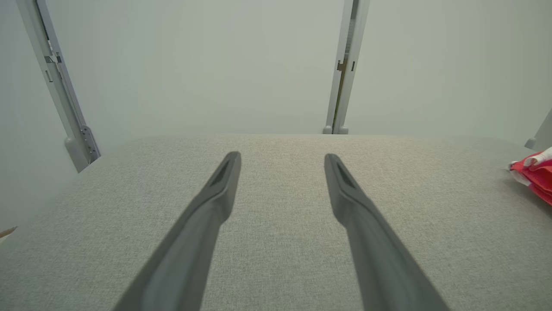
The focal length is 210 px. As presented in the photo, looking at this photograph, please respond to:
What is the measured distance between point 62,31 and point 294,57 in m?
0.787

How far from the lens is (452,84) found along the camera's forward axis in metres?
0.845

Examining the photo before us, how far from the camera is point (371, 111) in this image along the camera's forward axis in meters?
0.882

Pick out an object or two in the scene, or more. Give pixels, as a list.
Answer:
- garment [535,174]

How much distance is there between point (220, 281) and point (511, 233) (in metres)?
0.367

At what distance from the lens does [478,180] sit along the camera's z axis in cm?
35.4

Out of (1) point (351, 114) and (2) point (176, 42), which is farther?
(1) point (351, 114)

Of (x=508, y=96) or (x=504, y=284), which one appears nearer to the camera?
(x=504, y=284)

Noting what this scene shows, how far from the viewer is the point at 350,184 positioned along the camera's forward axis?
0.285ft

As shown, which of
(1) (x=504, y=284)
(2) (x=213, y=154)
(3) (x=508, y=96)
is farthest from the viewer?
(3) (x=508, y=96)

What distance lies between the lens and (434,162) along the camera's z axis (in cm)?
40.3

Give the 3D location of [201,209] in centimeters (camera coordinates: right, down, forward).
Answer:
(-2.6, 2.1, 7.1)

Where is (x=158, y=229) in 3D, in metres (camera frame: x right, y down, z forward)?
(-0.142, 0.097, 0.247)

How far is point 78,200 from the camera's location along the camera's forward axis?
0.293m

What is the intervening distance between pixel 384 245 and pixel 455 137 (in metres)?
0.659

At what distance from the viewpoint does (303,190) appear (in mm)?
313

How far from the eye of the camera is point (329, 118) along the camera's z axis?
0.887m

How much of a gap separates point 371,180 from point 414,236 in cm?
10.6
